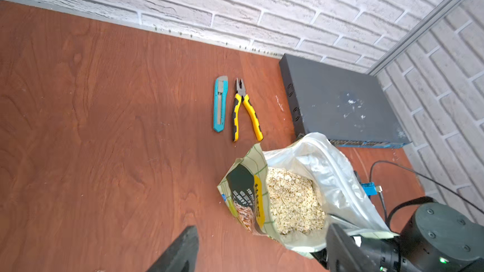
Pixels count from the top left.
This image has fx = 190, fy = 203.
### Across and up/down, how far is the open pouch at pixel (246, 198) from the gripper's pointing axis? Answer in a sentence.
To line the gripper up with the open pouch at pixel (246, 198) in its own frame, it should move 2 cm to the left and 9 cm down.

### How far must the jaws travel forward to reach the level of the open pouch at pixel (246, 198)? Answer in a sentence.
The fingertips would come level with the open pouch at pixel (246, 198) after a forward move of 11 cm.

